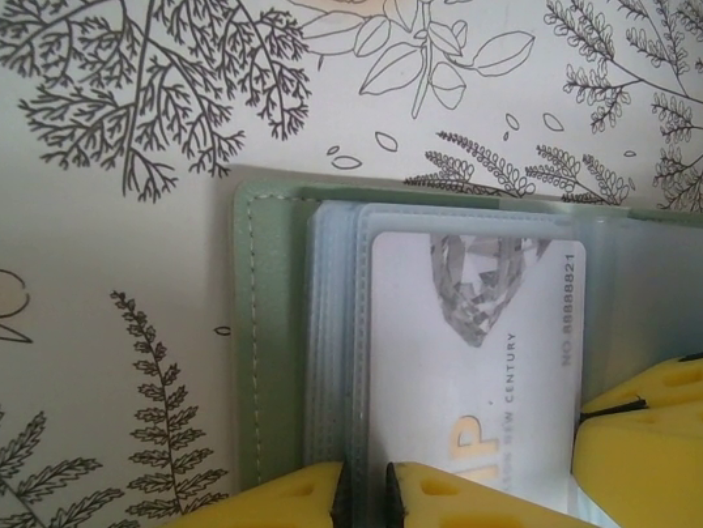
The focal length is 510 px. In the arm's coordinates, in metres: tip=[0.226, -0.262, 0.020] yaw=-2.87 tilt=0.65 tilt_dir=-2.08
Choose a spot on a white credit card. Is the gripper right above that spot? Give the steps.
White credit card: at (472, 363)
Going straight down, the gripper lands at: (366, 484)
Error right in the picture ≈ 0.023 m
Error up in the picture ≈ 0.022 m
Picture right, in the arm's axes = (cos(yaw), sin(yaw)) = (cos(-2.87), sin(-2.87)) = (-0.963, -0.268)
Picture up, in the arm's axes = (-sin(yaw), cos(yaw)) = (0.268, -0.963)
Move = error right × picture right + error up × picture up = 0.023 × (-0.963, -0.268) + 0.022 × (0.268, -0.963) = (-0.016, -0.027) m
New position = tip + move = (0.226, -0.262) + (-0.016, -0.027) = (0.210, -0.289) m
Length of the move = √((-0.016)² + (-0.027)²) = 0.031 m
Lined up (within 0.02 m)? 0.031 ≥ 0.02, so no
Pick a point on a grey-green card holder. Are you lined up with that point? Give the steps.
Grey-green card holder: at (256, 339)
Going straight down, the gripper lands at: (366, 484)
Error right in the picture ≈ -0.018 m
Error up in the picture ≈ 0.028 m
Picture right, in the arm's axes = (cos(yaw), sin(yaw)) = (cos(-2.87), sin(-2.87)) = (-0.963, -0.268)
Picture up, in the arm's axes = (-sin(yaw), cos(yaw)) = (0.268, -0.963)
Move = error right × picture right + error up × picture up = -0.018 × (-0.963, -0.268) + 0.028 × (0.268, -0.963) = (0.025, -0.022) m
New position = tip + move = (0.226, -0.262) + (0.025, -0.022) = (0.251, -0.284) m
Length of the move = √(0.025² + (-0.022)²) = 0.033 m
Lined up (within 0.02 m)? 0.033 ≥ 0.02, so no
